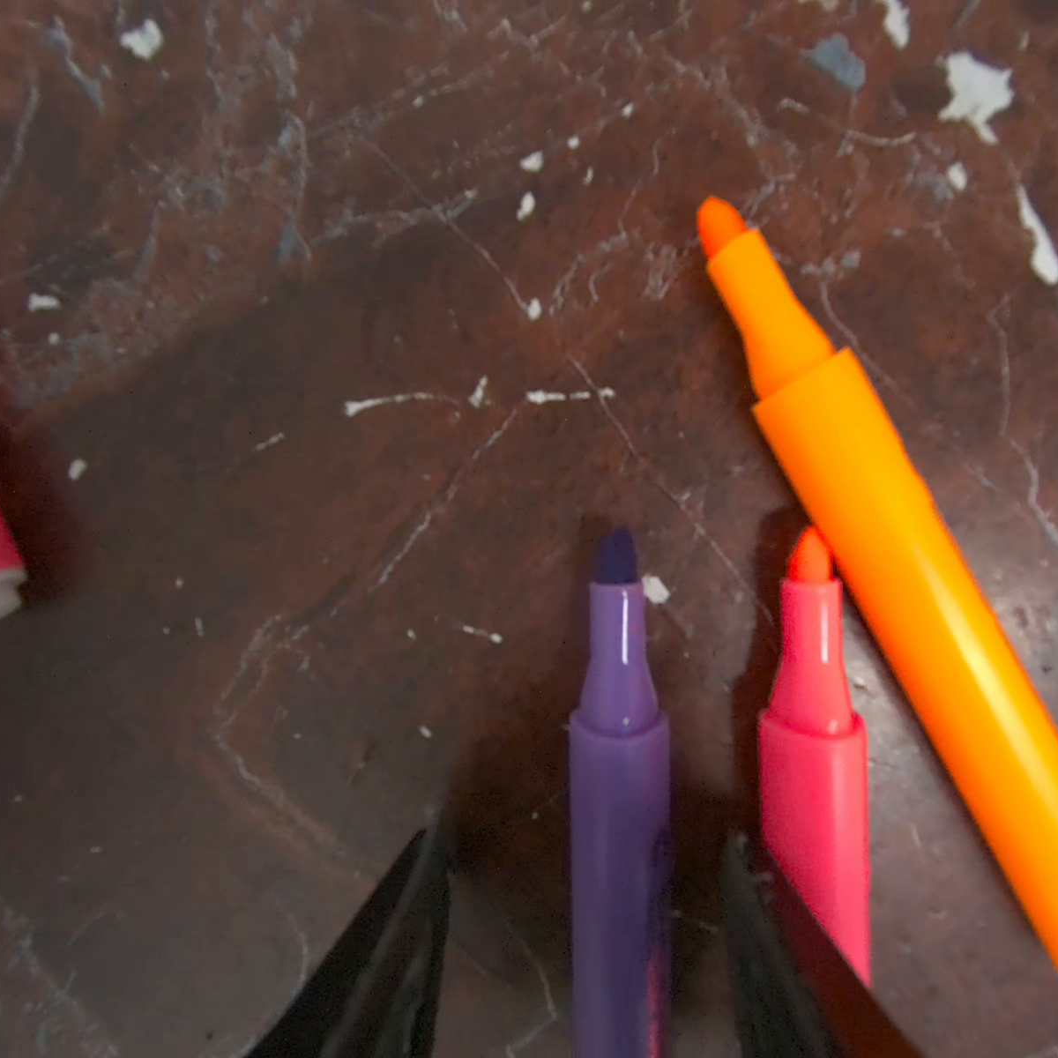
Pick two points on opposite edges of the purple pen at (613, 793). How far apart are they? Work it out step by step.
Actual size ≈ 1.4 cm
Endpoints: (571, 794), (669, 792)
Apparent size = √((669 - 571)² + (794 - 792)²) = 98 px
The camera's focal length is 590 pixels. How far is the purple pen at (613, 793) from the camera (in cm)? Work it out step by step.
Distance = focal length × actual size / apparent size = 590 × 1.4 / 98 = 8.4 cm
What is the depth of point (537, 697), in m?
0.097
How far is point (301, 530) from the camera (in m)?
0.097
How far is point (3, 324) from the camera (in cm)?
9.8
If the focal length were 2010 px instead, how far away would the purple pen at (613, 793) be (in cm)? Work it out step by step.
Distance = focal length × actual size / apparent size = 2010 × 1.4 / 98 = 28.7 cm
